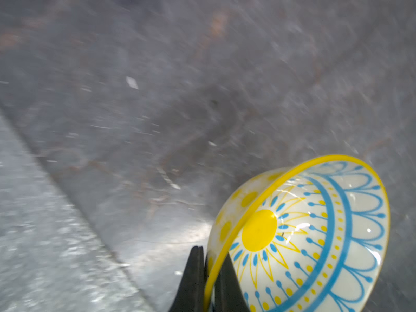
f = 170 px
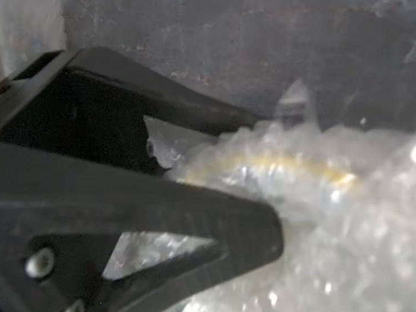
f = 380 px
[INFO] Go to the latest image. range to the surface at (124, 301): 11cm
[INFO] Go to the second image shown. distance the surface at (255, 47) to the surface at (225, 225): 9cm
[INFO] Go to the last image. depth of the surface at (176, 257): 11cm
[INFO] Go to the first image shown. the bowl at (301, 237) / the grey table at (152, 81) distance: 16cm
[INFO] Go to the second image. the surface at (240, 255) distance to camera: 10cm
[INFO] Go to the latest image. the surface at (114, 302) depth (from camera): 11cm
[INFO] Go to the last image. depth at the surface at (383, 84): 13cm
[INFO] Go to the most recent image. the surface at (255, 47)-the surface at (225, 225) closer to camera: the surface at (225, 225)
